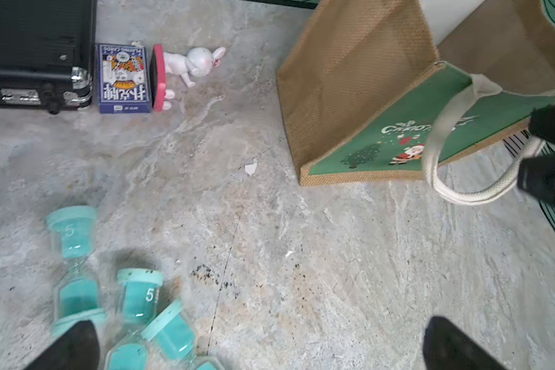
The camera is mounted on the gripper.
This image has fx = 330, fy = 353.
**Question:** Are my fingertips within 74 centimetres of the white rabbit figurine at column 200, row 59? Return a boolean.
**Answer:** True

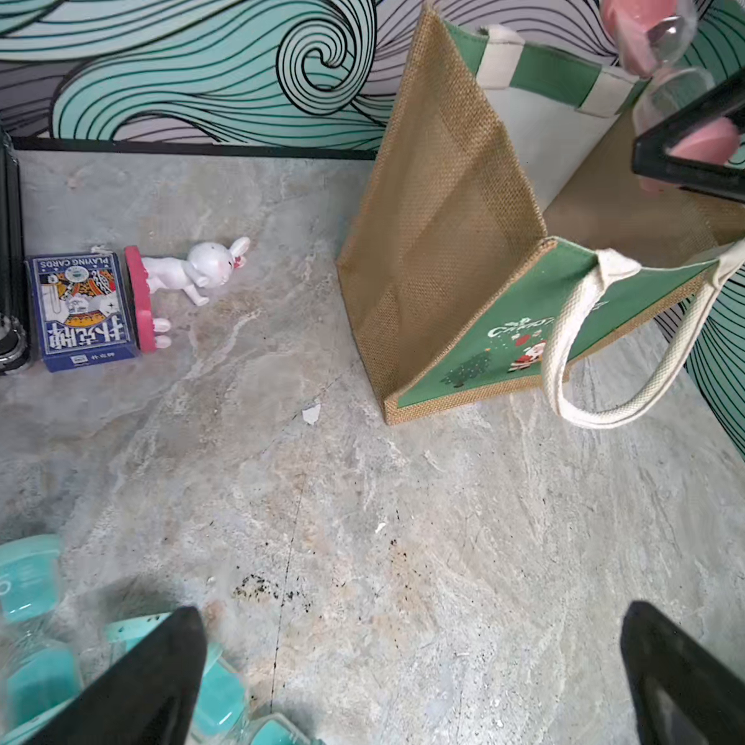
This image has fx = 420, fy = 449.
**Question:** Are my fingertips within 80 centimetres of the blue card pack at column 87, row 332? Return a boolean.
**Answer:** True

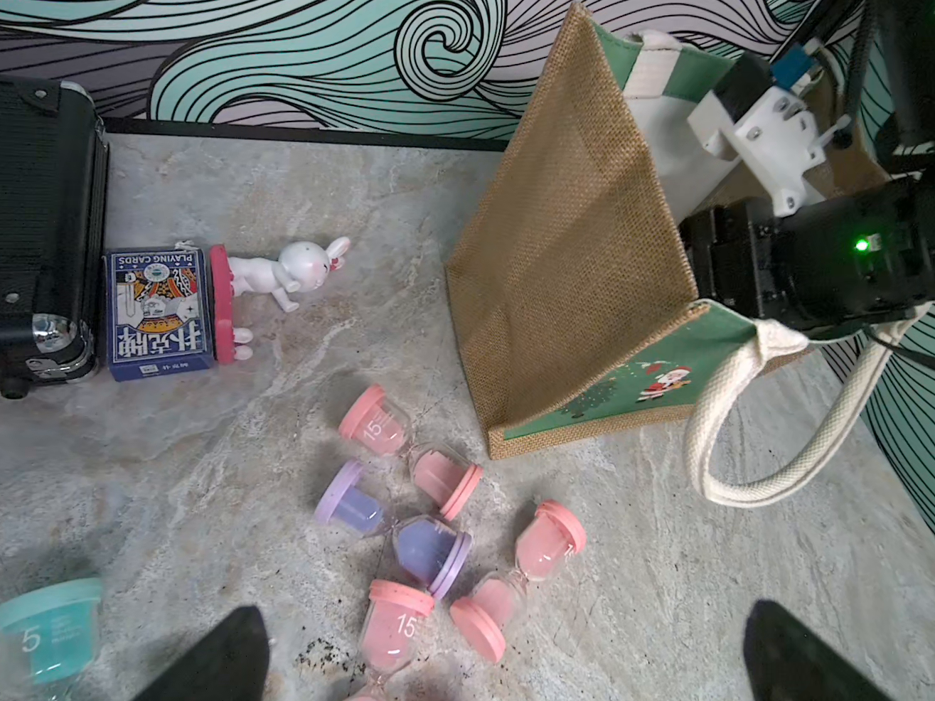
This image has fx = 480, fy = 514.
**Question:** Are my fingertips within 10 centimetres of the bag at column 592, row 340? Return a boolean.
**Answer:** False

